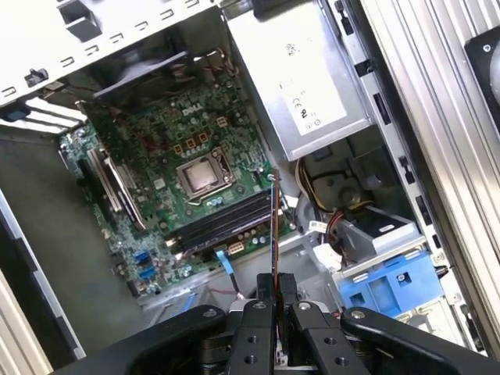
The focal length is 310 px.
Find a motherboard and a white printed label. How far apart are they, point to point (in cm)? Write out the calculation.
Motherboard: pixel (174, 176), depth: about 40.9 cm
White printed label: pixel (311, 97), depth: about 26.0 cm
Difference across the image: about 16.3 cm
Depth difference = 40.9 - 26.0 = 14.9 cm
Distance = sqrt(difference across the image^2 + depth difference^2) = sqrt(16.3^2 + 14.9^2) = 22.1 cm
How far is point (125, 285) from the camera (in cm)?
41.4
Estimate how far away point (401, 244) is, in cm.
26.5
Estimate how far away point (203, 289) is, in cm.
41.7
